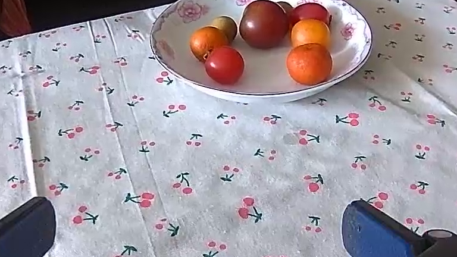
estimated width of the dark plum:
0.041 meters
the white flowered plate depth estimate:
0.333 meters
